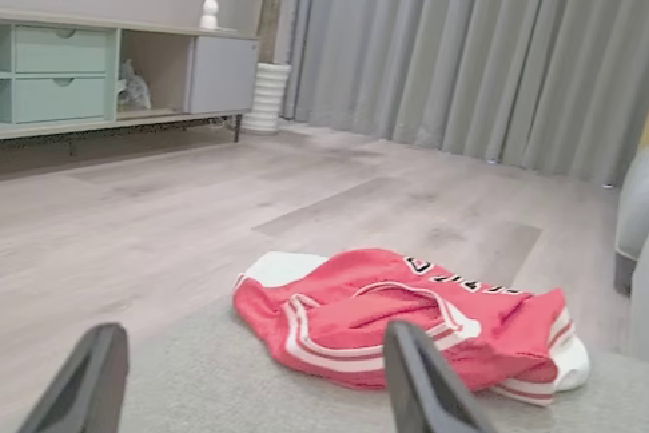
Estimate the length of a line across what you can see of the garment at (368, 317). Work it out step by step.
Real size ≈ 23.7 cm
Edge pixels: (235, 305), (576, 337)
Size in the image = √((576 - 235)² + (337 - 305)²) = 342 px
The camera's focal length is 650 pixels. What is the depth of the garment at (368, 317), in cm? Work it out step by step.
Distance from the camera = focal length · real size / size in the image = 650 · 23.7 / 342 = 45.0 cm
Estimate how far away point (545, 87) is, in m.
3.432
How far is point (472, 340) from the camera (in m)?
0.384
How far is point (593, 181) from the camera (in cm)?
344.2
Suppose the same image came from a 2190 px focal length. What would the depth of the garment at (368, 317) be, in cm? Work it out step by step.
Distance from the camera = focal length · real size / size in the image = 2190 · 23.7 / 342 = 151.8 cm
